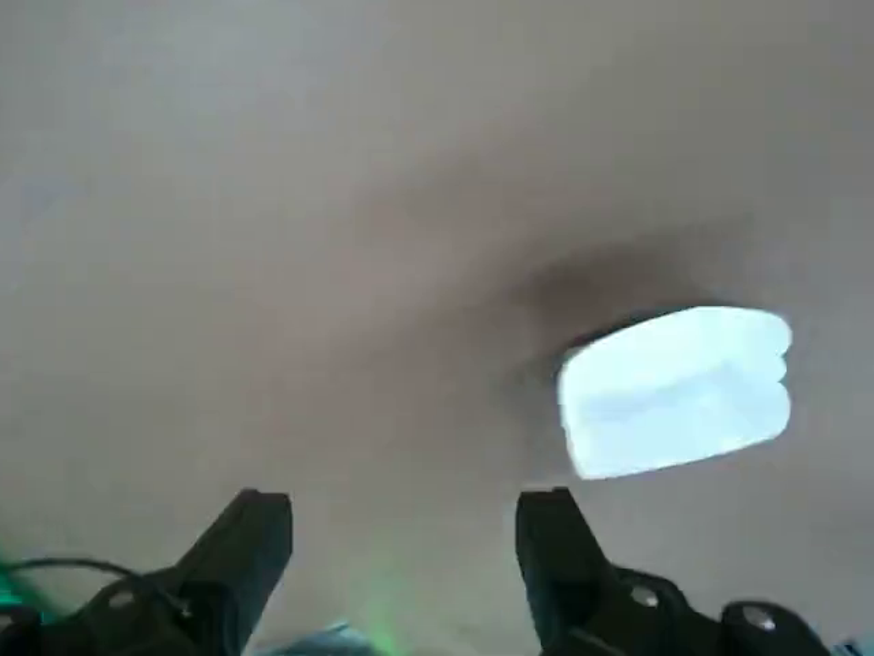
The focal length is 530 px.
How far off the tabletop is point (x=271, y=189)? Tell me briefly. It's 0 inches up.
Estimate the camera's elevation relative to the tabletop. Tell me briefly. It's 13 inches up.
